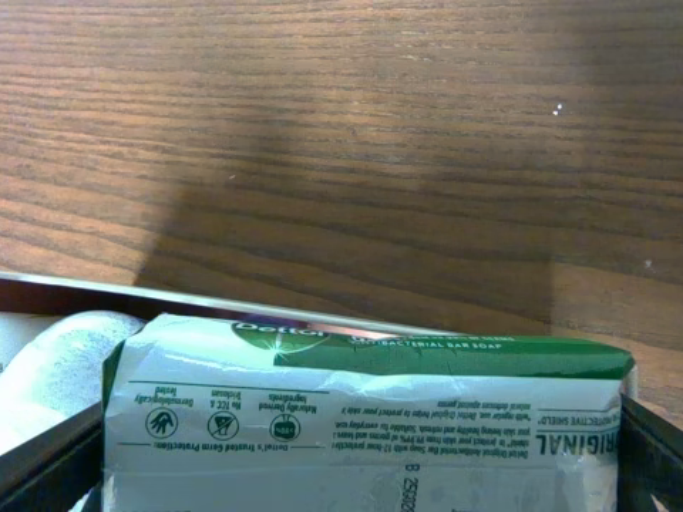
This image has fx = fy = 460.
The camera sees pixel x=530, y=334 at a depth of 0.179 m.
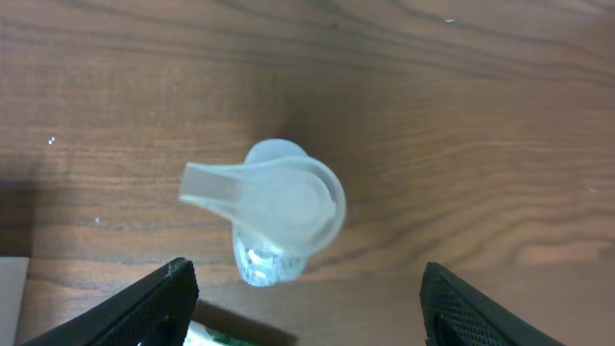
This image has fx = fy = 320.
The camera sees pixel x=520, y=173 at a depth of 0.326 m.
